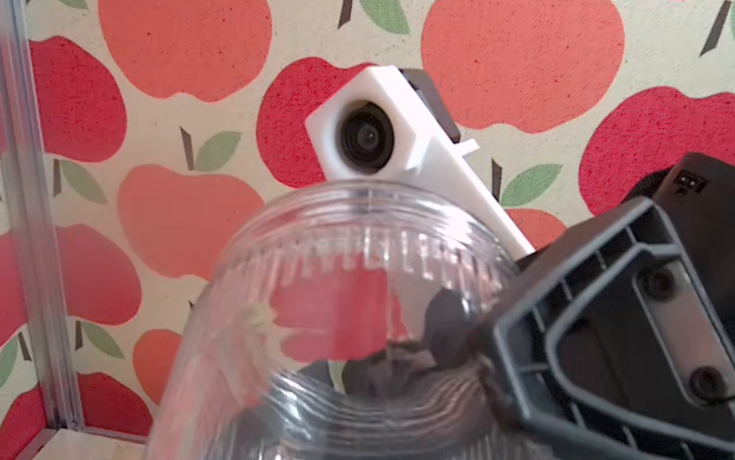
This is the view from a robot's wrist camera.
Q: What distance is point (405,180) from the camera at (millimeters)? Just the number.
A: 158
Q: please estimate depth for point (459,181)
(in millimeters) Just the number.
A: 158
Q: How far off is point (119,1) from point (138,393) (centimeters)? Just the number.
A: 46.5
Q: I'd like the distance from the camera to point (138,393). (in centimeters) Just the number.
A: 75.4
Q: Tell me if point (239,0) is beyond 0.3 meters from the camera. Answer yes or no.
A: yes
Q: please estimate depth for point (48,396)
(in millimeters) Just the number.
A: 734
